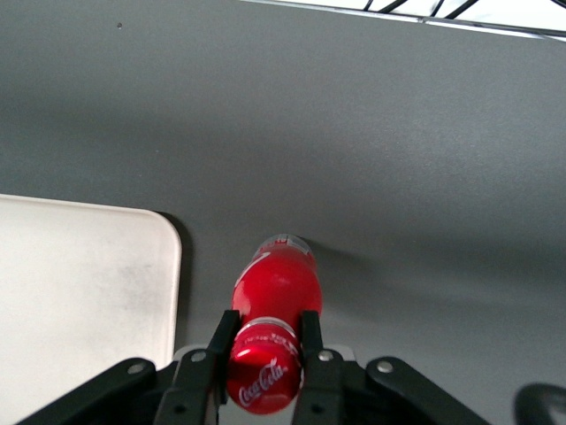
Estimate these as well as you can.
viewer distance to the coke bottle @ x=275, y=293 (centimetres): 15.2
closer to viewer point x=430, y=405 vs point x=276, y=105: point x=430, y=405
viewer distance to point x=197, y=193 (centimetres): 29.4
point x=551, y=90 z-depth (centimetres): 28.5
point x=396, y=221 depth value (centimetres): 29.3
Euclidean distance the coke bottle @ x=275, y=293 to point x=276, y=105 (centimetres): 18.7
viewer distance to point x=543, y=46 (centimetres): 28.3
